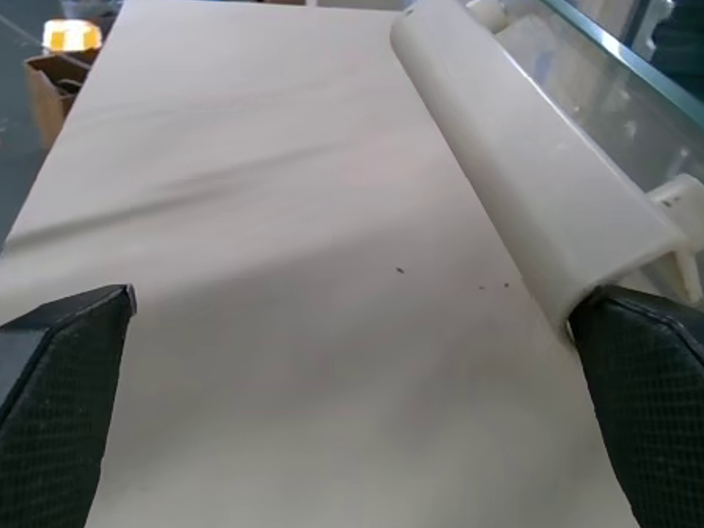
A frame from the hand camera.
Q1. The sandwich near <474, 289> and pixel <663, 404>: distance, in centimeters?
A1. not in the image

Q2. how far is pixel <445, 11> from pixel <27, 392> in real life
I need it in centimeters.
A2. 13.7

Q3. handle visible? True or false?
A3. true

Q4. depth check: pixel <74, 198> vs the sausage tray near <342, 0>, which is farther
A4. not found

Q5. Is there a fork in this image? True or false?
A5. false

